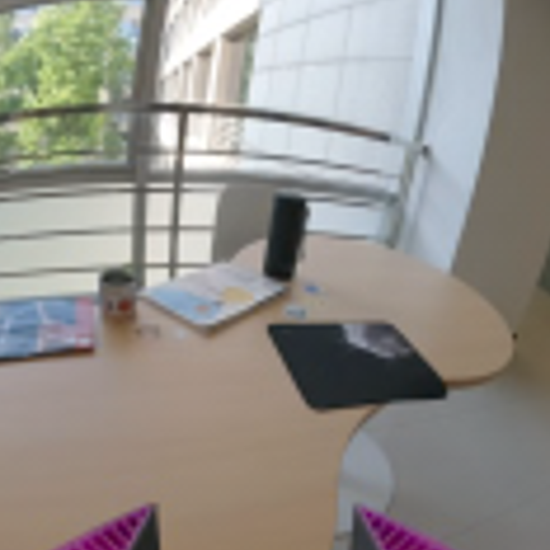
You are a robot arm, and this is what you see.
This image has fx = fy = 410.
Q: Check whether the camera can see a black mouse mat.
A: yes
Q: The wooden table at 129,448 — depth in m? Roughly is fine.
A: 0.5 m
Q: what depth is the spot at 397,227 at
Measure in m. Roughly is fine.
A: 2.5 m
